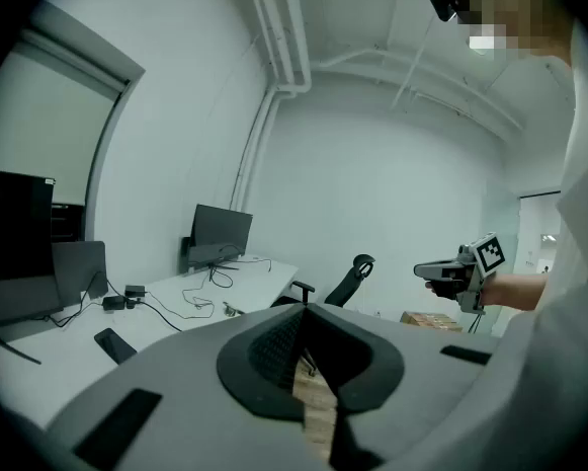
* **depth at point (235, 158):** 4.3 ft
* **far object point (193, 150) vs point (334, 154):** Point (334, 154)
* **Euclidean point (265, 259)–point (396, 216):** 5.2 ft
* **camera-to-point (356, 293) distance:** 5.5 ft
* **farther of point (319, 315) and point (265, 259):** Point (265, 259)
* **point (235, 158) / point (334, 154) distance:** 3.7 ft
